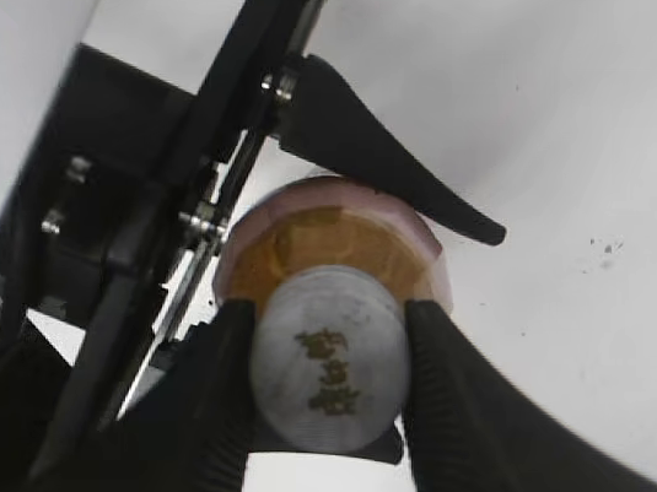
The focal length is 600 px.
### From the camera's point of view, how much farther is the grey-white cap at x=332, y=373 than pixel x=548, y=450?
~0.030 m

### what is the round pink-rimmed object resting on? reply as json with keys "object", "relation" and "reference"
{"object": "round pink-rimmed object", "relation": "on", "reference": "white surface"}

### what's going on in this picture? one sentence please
a black gripper is over a white surface, with a round whitish object with brown markings between its fingers and a round pinkish-and-amber object just behind it.

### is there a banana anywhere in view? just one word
no

### Pixel x=373, y=476 nearer to the lens than pixel x=225, y=407? Reply YES or NO.
NO

